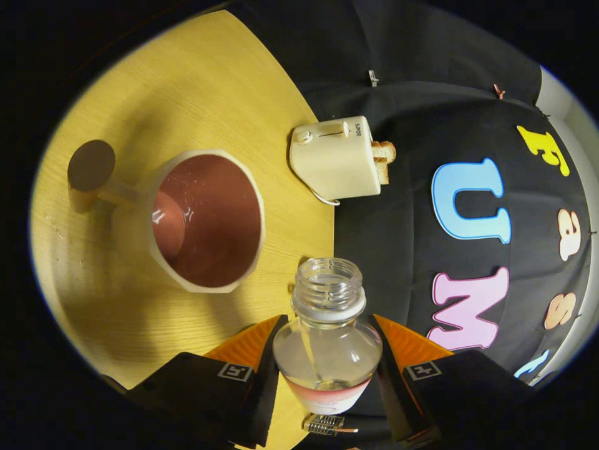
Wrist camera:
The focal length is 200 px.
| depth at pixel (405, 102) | 67.4 centimeters |
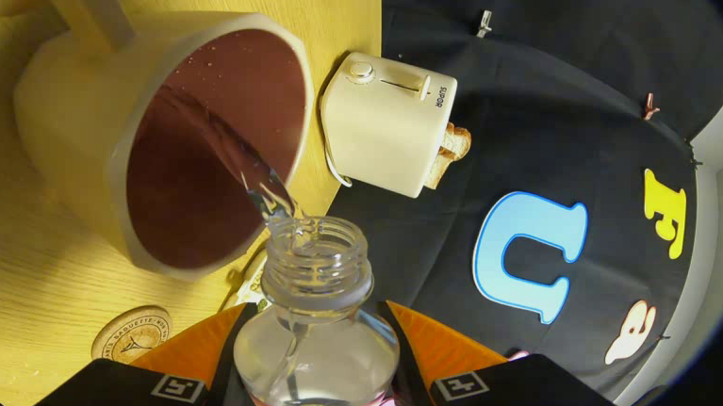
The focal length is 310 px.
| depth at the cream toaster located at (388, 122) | 34.8 centimeters |
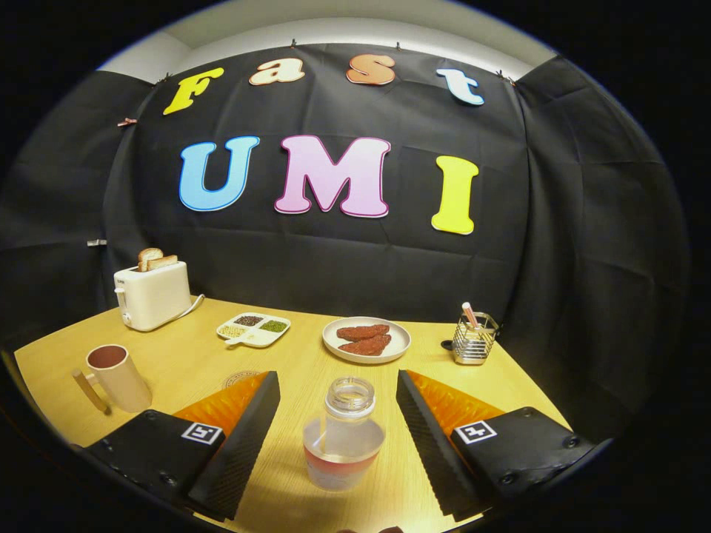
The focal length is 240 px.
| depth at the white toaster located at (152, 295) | 42.5 centimeters |
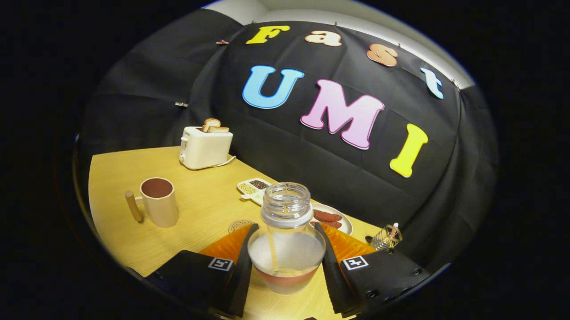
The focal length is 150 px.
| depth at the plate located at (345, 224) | 45.5 centimeters |
